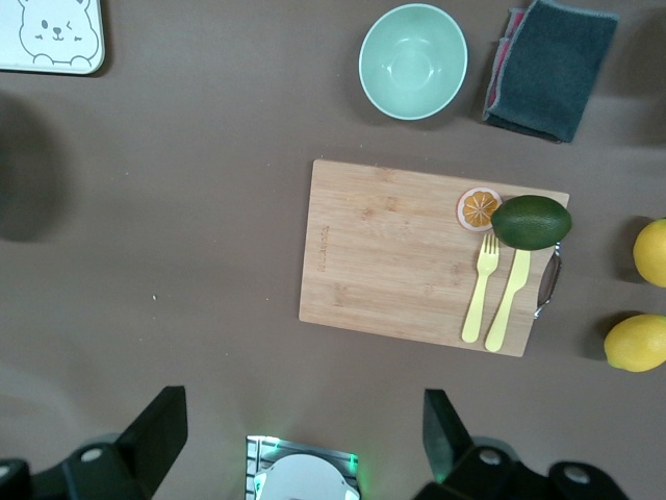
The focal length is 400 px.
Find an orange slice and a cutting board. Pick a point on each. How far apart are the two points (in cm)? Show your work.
Orange slice: at (480, 202), depth ≈ 51.3 cm
Cutting board: at (389, 263), depth ≈ 55.8 cm
Gap in the image plane ≈ 13.5 cm
Depth gap = 55.8 − 51.3 = 4.5 cm
Distance = √(gap in the image plane² + depth gap²) = √(13.5² + 4.5²) = 14.2 cm
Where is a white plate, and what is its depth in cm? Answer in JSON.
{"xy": [47, 35], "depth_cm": 54.6}
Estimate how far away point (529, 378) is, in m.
0.59
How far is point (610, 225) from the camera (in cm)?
51.6
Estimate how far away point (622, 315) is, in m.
0.55
